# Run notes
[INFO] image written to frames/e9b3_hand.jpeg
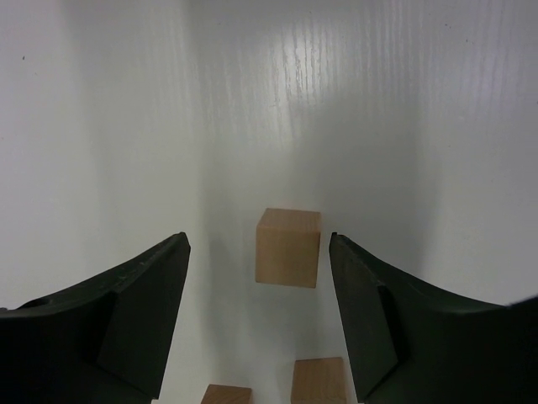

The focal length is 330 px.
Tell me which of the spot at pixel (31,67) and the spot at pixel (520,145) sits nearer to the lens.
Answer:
The nearer to the camera, of the spot at pixel (31,67) and the spot at pixel (520,145), is the spot at pixel (520,145).
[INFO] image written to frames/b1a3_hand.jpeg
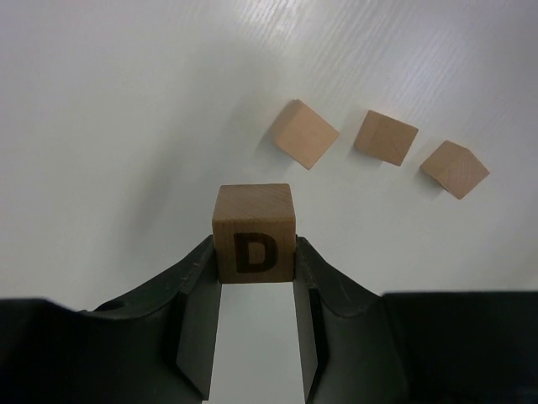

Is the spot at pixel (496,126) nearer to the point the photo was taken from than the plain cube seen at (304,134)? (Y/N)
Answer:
N
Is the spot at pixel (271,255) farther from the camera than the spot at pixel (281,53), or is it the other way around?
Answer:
From the camera's viewpoint, the farther of the spot at pixel (271,255) and the spot at pixel (281,53) is the spot at pixel (281,53).
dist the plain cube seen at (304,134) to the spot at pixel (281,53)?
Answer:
Measured in 3D, the distance from the plain cube seen at (304,134) to the spot at pixel (281,53) is 0.075m.
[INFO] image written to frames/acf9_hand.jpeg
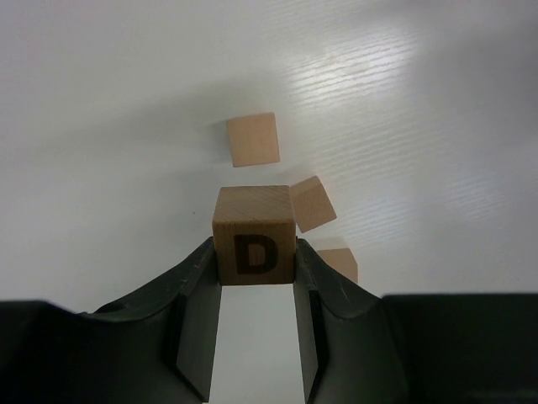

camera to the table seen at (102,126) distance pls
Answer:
From the look of it, the table seen at (102,126) is 0.257m from the camera.
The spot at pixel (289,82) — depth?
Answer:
The camera is separated from the spot at pixel (289,82) by 0.247m.
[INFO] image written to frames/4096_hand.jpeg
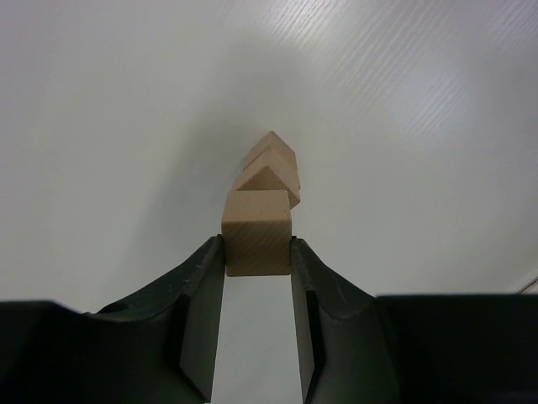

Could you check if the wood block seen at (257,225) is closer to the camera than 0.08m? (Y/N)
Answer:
N
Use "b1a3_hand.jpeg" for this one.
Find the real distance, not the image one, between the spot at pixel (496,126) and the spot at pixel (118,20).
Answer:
The straight-line distance between the spot at pixel (496,126) and the spot at pixel (118,20) is 0.296m.
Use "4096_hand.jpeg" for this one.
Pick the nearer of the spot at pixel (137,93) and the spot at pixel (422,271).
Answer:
Comparing the spot at pixel (137,93) and the spot at pixel (422,271), the smaller distance from the camera belongs to the spot at pixel (137,93).
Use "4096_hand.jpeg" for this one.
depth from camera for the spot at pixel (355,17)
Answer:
The scene depth at the spot at pixel (355,17) is 0.252m.
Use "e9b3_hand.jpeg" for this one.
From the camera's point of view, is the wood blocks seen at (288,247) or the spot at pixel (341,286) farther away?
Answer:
Of the spot at pixel (341,286) and the wood blocks seen at (288,247), the one sitting further away is the wood blocks seen at (288,247).
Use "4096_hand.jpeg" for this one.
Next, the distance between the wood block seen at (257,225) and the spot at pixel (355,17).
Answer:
distance from the wood block seen at (257,225) to the spot at pixel (355,17) is roughly 0.200m
